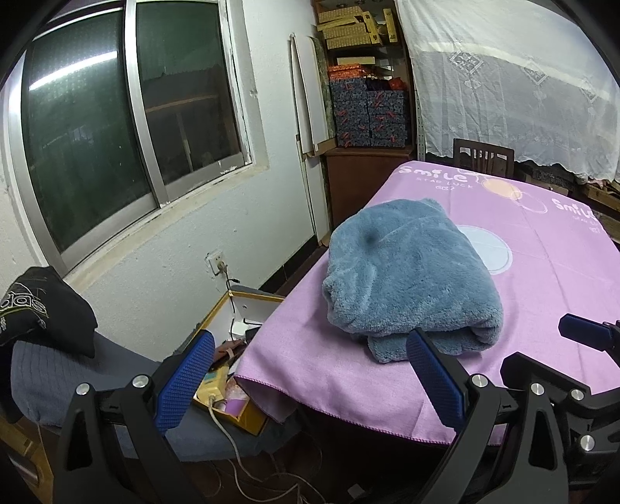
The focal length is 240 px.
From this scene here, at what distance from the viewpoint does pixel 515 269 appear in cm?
30.0

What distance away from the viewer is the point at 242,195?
3.689 feet

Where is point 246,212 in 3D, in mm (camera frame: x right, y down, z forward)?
(-328, -256, 1171)

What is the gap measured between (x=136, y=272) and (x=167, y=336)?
0.337m

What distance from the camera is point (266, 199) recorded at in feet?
4.164

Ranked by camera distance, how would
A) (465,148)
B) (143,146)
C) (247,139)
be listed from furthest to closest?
(247,139) → (465,148) → (143,146)

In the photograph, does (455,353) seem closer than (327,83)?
Yes

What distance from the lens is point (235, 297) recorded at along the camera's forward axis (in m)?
0.684

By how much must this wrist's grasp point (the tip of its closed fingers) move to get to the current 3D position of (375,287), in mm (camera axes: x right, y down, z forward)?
(62, -11, 94)

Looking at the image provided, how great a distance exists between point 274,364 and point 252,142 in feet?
4.096

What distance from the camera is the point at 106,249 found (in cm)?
68.8

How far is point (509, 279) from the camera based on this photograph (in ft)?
0.935

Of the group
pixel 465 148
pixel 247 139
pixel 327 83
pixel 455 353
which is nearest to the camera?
pixel 455 353

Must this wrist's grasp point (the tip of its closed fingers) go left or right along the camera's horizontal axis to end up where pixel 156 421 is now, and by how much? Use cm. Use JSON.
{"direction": "left", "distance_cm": 5.0}

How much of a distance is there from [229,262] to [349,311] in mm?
1031

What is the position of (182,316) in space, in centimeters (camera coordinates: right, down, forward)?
(-58.2, 24.2, 95.2)

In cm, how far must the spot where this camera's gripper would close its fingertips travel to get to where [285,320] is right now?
17.1

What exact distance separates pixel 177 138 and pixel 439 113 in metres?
1.336

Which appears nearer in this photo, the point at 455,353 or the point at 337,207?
the point at 455,353

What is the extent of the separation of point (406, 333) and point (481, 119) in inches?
52.87

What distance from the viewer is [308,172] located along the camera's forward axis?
1525mm

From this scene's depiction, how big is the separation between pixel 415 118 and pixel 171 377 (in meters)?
1.625

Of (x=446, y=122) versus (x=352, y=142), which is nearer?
(x=446, y=122)

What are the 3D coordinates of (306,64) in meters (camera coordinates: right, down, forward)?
(-0.028, -1.238, 1.119)

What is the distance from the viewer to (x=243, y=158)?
47.03 inches

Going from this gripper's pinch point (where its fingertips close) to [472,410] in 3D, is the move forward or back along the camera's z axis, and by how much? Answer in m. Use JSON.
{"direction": "back", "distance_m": 0.078}

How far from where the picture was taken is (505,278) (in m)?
0.291
